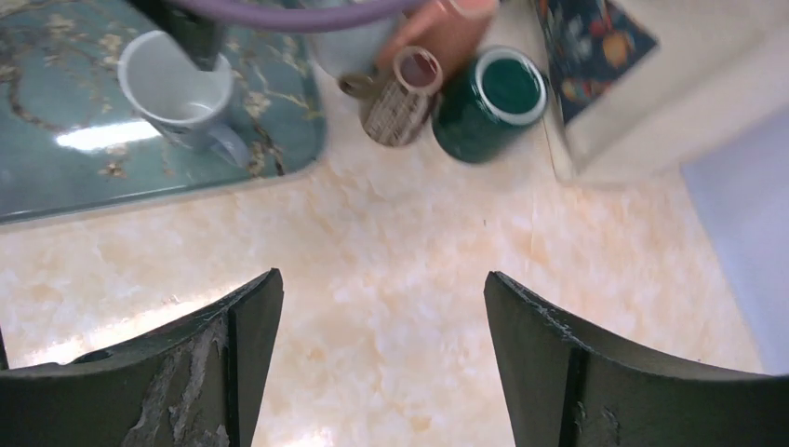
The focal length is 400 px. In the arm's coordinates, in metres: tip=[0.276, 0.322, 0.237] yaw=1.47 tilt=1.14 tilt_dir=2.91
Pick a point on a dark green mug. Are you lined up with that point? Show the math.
Dark green mug: at (488, 102)
Where the gripper would land if lowered straight down: (317, 310)
Error right in the picture: about 0.124 m
Error up in the picture: about 0.172 m
Picture right, in the arm's axes = (cos(yaw), sin(yaw)) = (cos(1.47), sin(1.47)) = (0.101, 0.995)
Picture up, in the arm's axes = (-sin(yaw), cos(yaw)) = (-0.995, 0.101)
Move = error right * picture right + error up * picture up = 0.124 * (0.101, 0.995) + 0.172 * (-0.995, 0.101) = (-0.159, 0.141) m
Target = tip + move = (0.276, 0.322) + (-0.159, 0.141) = (0.117, 0.463) m
Length of the move = sqrt((-0.159)^2 + 0.141^2) = 0.213 m
Lined up (within 0.02 m)? 0.213 >= 0.02, so no
